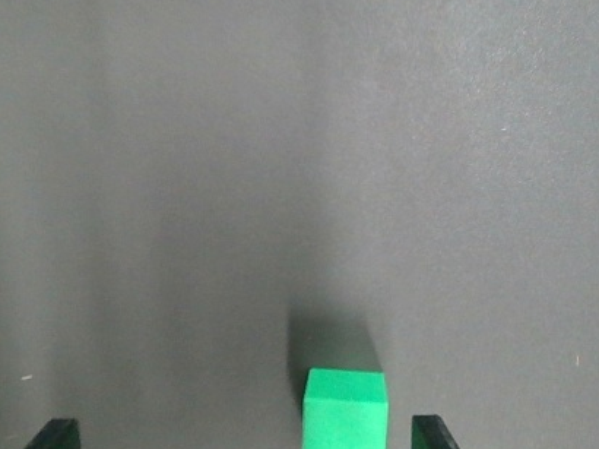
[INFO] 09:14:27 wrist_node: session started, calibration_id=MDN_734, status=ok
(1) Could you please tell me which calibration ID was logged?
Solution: The logged calibration ID is MDN_734.
(2) How far away from the viewer does the green cube at pixel x=345, y=426 sit?
Solution: 9.4 in
(3) What's the camera depth reading for point x=222, y=66?
Solution: 10.1 in
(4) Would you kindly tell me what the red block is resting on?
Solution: The block is green, not red; it's on a grey surface.
(5) Report the point-to-point distance between point x=367, y=208 and the green cube at pixel x=345, y=426.
Solution: 3.8 in
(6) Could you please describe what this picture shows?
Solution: A green block sits on a plain grey surface at the bottom of the view, between two dark gripper fingertips.
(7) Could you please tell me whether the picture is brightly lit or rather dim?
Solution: Rather dim, with soft shadows.
